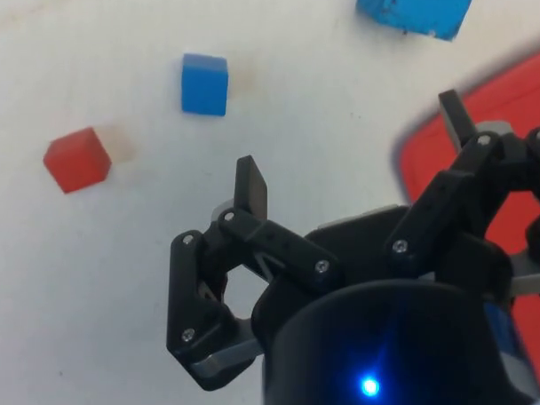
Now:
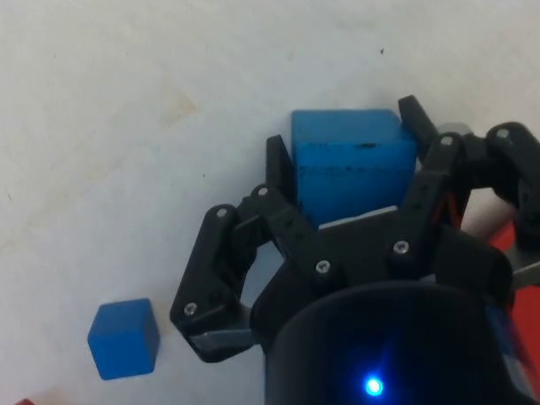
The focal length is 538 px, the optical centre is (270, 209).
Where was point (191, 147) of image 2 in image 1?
out of view
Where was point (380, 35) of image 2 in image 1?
out of view
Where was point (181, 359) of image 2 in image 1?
[233, 125]
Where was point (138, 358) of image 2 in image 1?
[217, 100]
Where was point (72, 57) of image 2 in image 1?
out of view
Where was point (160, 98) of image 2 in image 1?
out of view
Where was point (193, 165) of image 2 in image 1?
out of view
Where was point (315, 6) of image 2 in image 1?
out of view
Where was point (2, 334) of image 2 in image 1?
[91, 58]
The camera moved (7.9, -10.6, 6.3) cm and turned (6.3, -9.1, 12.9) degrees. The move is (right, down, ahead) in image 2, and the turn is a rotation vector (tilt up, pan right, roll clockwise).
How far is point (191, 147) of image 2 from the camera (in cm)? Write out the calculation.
Match in image 1: out of view, so can't triangulate
Estimated depth: about 27.0 cm
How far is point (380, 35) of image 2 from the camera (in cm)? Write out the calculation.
Match in image 1: out of view, so can't triangulate
Estimated depth: about 25.4 cm
